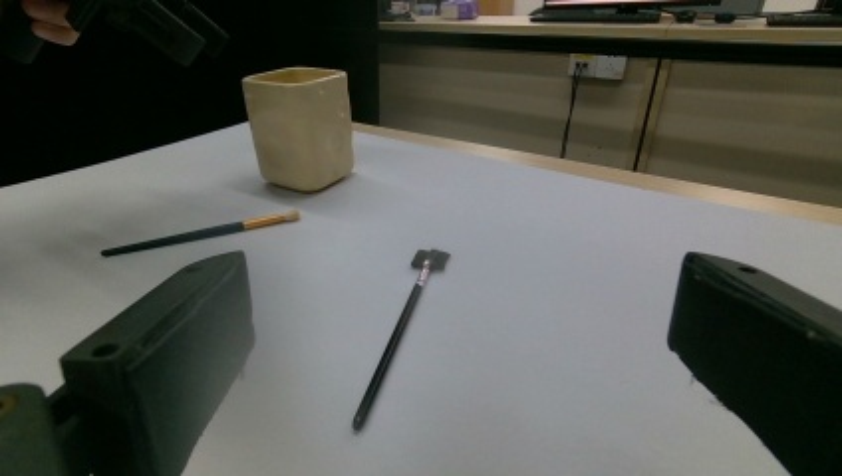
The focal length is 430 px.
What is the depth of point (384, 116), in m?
1.890
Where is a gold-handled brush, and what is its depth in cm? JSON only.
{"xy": [253, 223], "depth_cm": 38.0}
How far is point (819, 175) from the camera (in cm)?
122.3
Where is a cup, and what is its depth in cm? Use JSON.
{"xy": [296, 96], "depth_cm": 38.9}
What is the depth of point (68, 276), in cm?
32.1
